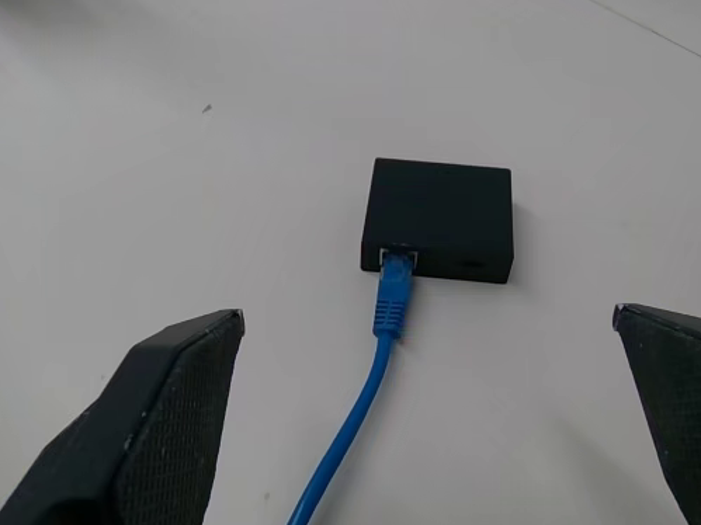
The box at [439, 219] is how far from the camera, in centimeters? 20.0 cm.
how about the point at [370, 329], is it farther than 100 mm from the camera Yes.
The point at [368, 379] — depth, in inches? 6.7 in.
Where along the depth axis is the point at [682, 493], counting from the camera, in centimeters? 7.7 cm.
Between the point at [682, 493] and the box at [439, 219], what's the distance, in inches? 5.2 in.
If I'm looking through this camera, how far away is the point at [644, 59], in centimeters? 29.6 cm.
